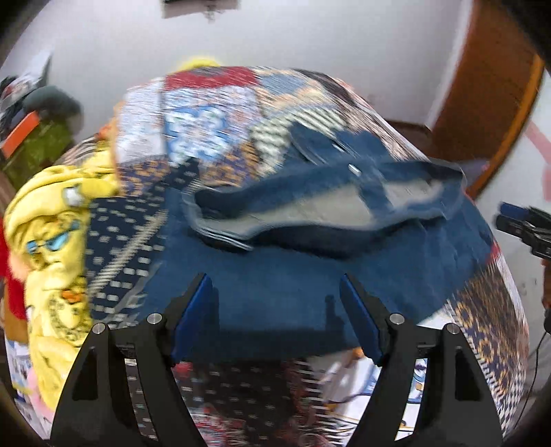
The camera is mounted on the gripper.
| the point at [114, 166] vs the point at [301, 365] nearer | the point at [301, 365] |
| line length the point at [194, 80] to the point at [136, 74] | 36 inches |
| the point at [377, 118] depth (from camera) | 22 inches |
| proximity winner the point at [134, 227] vs the point at [194, 80] | the point at [134, 227] |
| the point at [136, 74] range from camera | 32 inches |
| the point at [243, 197] camera range | 9 inches |
